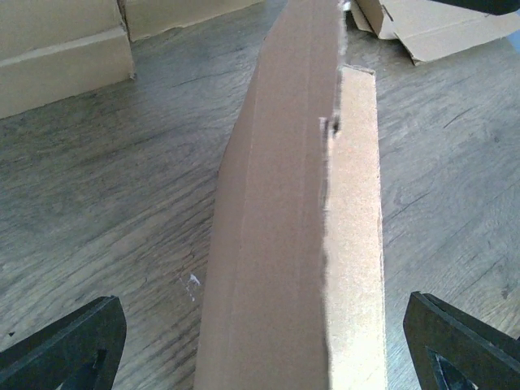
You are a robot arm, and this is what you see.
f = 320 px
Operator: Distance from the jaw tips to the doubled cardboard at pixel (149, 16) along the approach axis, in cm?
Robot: Along the tool axis, the doubled cardboard at pixel (149, 16) sits beyond the tool tip by 29.6 centimetres.
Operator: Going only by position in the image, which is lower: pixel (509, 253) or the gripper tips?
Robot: In the image, the gripper tips appear lower than pixel (509, 253).
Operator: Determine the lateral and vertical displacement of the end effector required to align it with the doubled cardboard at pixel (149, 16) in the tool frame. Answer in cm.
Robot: The sideways and vertical offset from the gripper's axis to the doubled cardboard at pixel (149, 16) is 11.7 centimetres to the left and 10.4 centimetres up.
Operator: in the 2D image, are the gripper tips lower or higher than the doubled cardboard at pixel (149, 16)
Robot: The gripper tips are lower in the 2D image.
